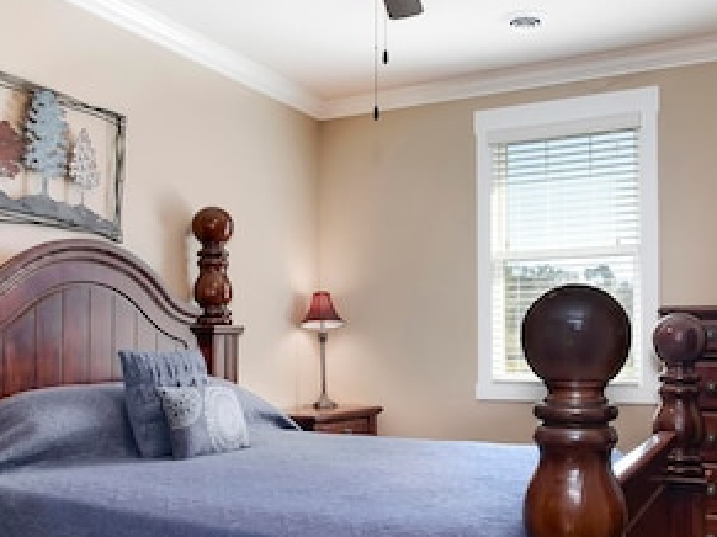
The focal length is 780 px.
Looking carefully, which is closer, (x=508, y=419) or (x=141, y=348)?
(x=141, y=348)

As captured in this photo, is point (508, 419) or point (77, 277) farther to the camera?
point (508, 419)

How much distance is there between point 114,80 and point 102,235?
70 centimetres

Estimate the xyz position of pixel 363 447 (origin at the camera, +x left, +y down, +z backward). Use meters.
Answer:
(-0.02, 0.66, -2.82)

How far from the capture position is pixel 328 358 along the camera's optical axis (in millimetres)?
4885

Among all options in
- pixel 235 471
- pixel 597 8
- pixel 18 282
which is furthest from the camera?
pixel 597 8

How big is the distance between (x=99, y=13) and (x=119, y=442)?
1889 millimetres

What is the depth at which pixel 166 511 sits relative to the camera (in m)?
1.90

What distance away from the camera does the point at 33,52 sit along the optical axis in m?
3.28

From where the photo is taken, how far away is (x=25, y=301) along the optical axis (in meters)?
3.01

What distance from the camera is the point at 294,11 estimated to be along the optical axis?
3708 mm

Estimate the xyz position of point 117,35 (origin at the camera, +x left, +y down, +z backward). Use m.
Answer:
(1.05, -1.02, -3.66)

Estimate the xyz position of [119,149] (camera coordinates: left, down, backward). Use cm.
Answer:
(104, -51, -361)

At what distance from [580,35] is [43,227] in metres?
2.63

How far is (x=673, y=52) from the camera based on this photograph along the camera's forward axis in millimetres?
3934

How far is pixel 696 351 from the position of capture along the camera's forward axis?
8.13ft

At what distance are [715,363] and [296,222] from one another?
8.38 feet

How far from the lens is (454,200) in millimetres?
4557

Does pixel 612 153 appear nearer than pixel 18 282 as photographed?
No

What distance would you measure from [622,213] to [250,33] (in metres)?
2.11

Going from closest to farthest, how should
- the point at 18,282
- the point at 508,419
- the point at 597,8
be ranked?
the point at 18,282 → the point at 597,8 → the point at 508,419

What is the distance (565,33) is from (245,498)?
2900mm

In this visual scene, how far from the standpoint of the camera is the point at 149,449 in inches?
108
